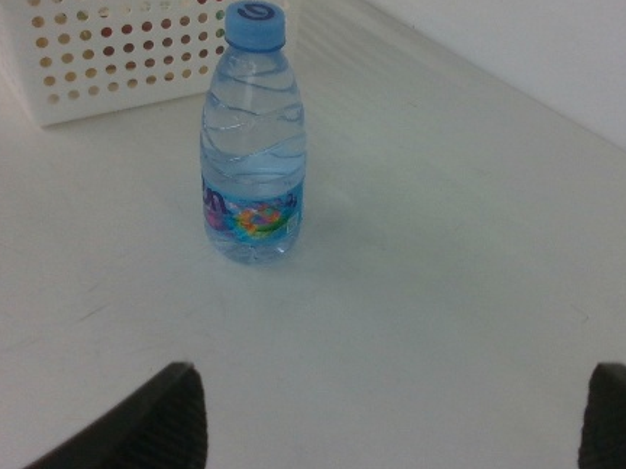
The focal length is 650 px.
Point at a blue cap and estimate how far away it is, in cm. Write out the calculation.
Pixel: (255, 19)
Edge pixels: (225, 26), (284, 26)
Size in the image = 284 - 225 = 59 px
Real size: about 3.0 cm
Depth = focal length * real size / size in the image = 650 * 3.0 / 59 = 33.1 cm
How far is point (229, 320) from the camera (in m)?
0.409
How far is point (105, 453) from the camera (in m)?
0.083
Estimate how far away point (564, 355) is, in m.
0.423
